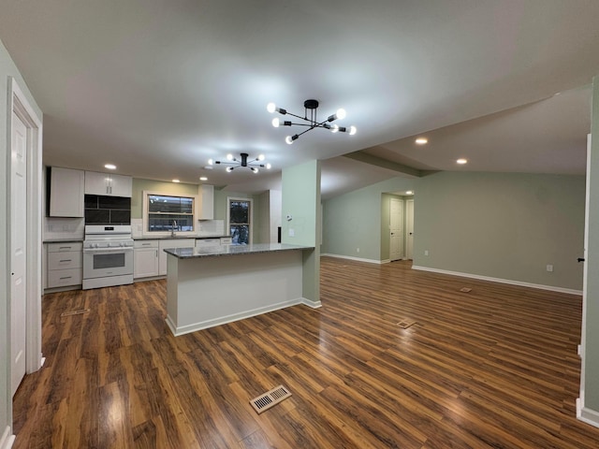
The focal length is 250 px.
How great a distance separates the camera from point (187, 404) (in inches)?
70.9

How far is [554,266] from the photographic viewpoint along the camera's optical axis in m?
4.88

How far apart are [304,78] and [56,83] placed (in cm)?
181

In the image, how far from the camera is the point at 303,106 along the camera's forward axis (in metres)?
2.14

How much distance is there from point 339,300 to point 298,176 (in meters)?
2.22

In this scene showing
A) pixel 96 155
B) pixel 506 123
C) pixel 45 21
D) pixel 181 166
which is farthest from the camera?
pixel 181 166

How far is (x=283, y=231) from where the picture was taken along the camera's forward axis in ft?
14.9

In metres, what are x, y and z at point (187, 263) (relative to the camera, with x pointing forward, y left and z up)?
(2.95, 1.33, -0.46)

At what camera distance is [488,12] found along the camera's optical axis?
1.16 m

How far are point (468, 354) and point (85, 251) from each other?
613 centimetres

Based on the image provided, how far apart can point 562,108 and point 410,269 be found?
5.15m

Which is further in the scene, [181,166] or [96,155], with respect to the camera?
[181,166]

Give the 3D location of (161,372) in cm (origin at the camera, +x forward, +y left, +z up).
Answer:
(218, 121, -130)

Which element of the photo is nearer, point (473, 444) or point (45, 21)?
point (45, 21)

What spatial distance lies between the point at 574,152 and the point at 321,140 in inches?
139

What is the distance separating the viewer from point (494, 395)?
193 centimetres

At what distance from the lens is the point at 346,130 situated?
2.23 m

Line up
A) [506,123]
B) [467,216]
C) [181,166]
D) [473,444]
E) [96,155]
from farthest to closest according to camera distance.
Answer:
[467,216] → [181,166] → [96,155] → [506,123] → [473,444]

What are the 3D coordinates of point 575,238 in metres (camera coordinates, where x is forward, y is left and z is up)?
(4.67, -5.18, -0.25)

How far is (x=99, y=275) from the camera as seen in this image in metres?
4.78

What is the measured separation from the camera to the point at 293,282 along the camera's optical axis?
4035 millimetres

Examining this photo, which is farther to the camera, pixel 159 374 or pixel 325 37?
pixel 159 374

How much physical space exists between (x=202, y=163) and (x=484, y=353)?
4.59 meters
